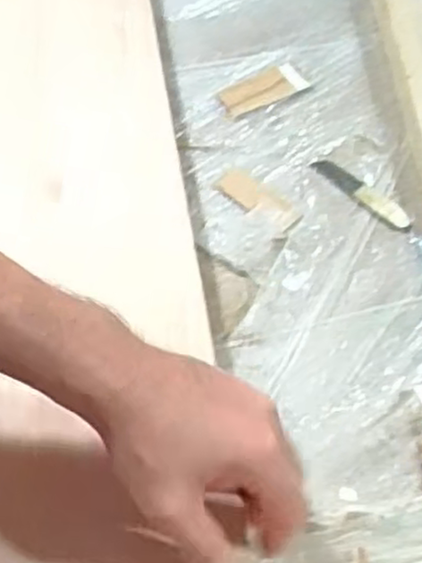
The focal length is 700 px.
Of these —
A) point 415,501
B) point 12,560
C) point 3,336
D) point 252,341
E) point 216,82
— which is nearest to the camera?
point 3,336

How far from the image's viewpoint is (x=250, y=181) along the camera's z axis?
0.578m

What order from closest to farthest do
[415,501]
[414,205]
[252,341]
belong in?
[415,501]
[252,341]
[414,205]

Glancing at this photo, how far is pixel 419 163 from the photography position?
0.585 meters

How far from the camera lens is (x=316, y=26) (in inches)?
26.14

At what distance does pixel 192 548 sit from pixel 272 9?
0.506 meters

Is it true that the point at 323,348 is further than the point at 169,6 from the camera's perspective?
No

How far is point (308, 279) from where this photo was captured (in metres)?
0.535

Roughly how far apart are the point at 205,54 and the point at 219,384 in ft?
1.253

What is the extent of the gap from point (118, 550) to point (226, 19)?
0.489 m

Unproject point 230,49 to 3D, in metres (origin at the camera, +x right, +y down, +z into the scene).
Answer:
(0.017, -0.215, 0.653)

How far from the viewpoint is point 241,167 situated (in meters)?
0.586

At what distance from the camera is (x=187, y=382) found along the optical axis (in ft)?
1.203

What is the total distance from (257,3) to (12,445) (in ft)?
1.570

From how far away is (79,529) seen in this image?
402 mm

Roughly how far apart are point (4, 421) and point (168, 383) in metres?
0.137

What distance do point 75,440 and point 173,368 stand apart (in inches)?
3.94

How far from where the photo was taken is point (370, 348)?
1.677 feet

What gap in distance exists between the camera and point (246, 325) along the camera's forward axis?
51.2 centimetres

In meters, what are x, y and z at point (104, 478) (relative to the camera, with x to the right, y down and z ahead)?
(-0.063, 0.117, 0.412)

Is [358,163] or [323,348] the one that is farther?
[358,163]

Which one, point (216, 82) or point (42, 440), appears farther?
point (216, 82)

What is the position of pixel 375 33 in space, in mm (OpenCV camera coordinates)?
(151, -228, 660)
